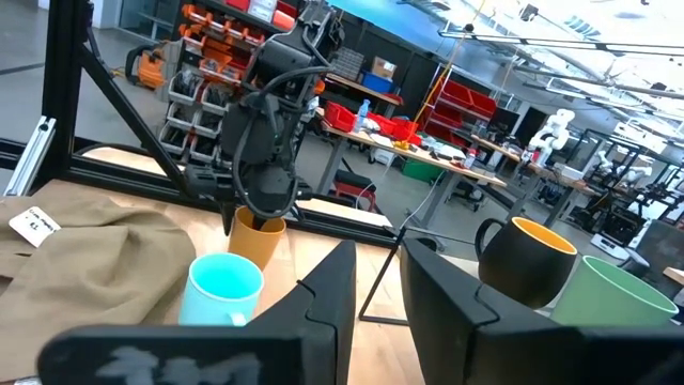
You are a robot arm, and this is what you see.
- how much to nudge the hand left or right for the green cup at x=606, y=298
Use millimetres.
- 242 mm to the right.
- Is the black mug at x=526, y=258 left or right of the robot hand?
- Right.
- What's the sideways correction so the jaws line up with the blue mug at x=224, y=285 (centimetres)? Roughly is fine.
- 16 cm to the left.
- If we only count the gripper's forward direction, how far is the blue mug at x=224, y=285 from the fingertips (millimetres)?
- 271 mm.
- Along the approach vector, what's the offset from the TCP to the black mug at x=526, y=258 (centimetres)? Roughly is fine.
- 28 cm.
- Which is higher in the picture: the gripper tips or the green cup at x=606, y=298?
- The gripper tips.
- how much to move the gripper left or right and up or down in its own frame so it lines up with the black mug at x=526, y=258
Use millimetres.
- 220 mm to the right; 172 mm down.
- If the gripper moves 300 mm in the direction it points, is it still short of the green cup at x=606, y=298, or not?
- No.
